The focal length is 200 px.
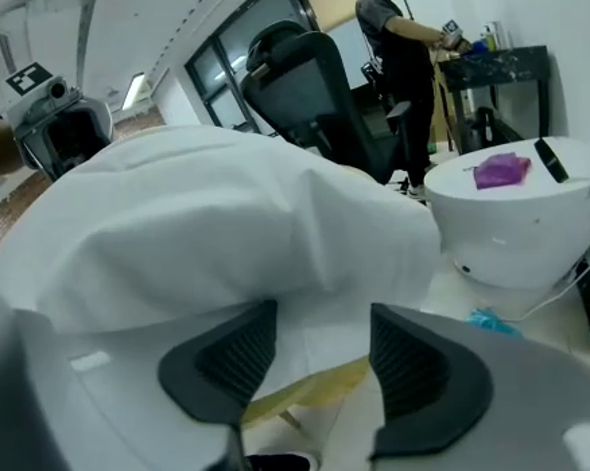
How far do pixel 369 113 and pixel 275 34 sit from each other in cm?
235.7

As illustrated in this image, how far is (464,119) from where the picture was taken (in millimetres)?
656

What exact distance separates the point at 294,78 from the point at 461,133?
0.844 metres

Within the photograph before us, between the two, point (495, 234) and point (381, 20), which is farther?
point (381, 20)

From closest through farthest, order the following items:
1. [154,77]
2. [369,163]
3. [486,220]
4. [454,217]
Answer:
[486,220] < [454,217] < [369,163] < [154,77]

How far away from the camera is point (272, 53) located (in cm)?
51.4

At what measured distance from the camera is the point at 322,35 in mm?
411

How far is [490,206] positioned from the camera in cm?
42.8

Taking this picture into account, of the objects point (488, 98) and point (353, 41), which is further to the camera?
point (353, 41)

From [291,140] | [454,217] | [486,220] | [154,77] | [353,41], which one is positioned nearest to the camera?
[486,220]

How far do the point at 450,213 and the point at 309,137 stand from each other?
0.612 metres

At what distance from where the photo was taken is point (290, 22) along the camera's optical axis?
0.461m

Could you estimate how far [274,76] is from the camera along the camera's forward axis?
60.2cm

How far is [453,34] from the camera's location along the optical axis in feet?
1.414

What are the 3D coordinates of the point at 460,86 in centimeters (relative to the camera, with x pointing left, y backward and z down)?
(-70.9, -55.6, -63.4)

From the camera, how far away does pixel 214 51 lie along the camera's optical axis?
2.550 meters

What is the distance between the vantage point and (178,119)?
363.4 centimetres

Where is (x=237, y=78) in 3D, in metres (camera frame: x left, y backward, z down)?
(1.058, -2.796, -2.590)

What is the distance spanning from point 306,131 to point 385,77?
1.967 ft

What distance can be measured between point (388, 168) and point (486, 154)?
0.419 metres

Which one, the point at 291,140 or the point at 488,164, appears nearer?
the point at 488,164

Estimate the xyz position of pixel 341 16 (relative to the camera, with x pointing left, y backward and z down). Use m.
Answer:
(-0.466, -1.542, -2.598)

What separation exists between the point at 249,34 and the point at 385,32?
276.5cm
